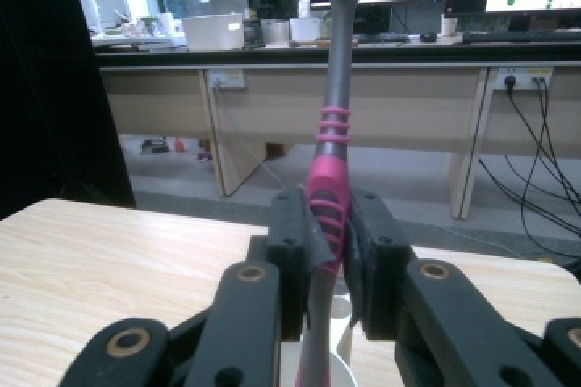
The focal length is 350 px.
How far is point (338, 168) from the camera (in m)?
0.10
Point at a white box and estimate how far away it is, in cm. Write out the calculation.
Pixel: (215, 34)
Edge pixels: (186, 35), (243, 30)
Apparent span = √((243 - 186)² + (35 - 30)²) = 57 px
Actual span ≈ 24.8 cm
Distance from the camera = focal length · actual span / apparent span = 350 · 24.8 / 57 = 152.3 cm
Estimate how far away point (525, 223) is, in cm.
153.7
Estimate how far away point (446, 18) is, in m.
1.58
